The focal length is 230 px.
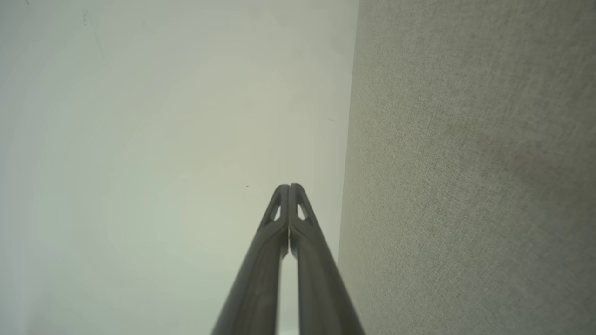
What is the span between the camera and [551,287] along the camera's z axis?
10.7 centimetres

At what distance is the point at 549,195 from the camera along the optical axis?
0.11m

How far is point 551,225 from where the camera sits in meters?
0.11

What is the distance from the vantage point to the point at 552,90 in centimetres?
10.2

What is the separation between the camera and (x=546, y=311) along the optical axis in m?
0.11
